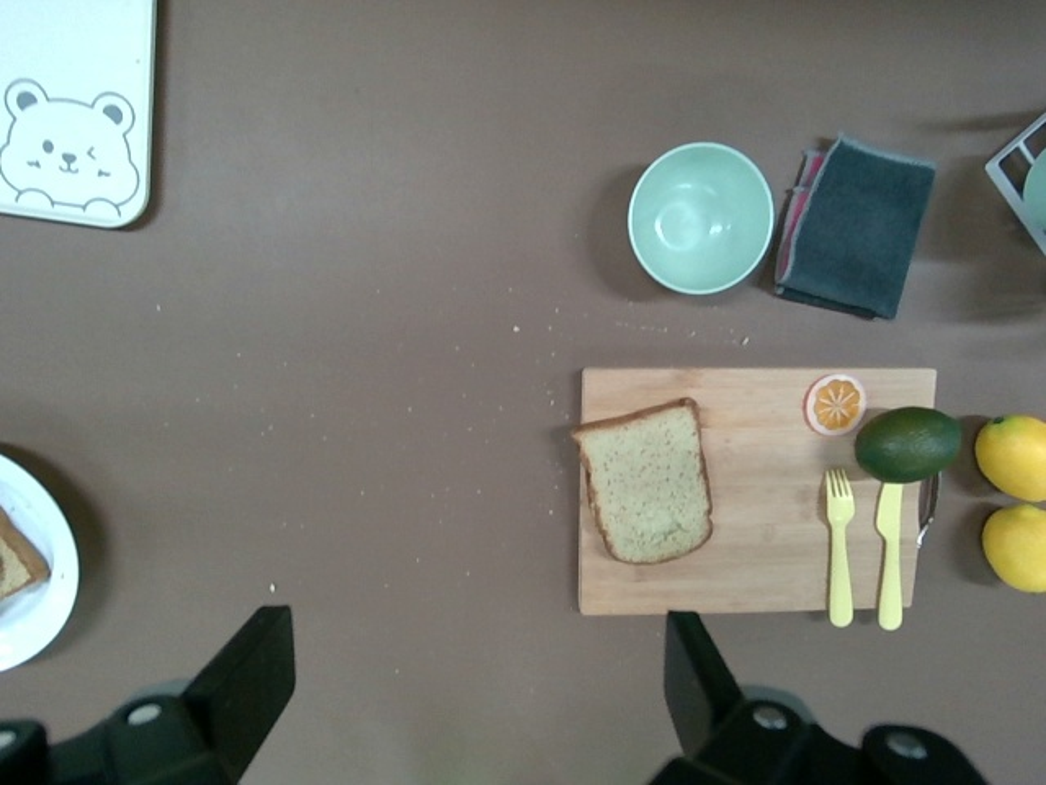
range the fork near (837,483) to the bread slice near (641,457): 19 cm
the bread slice near (641,457) est. width: 11 cm
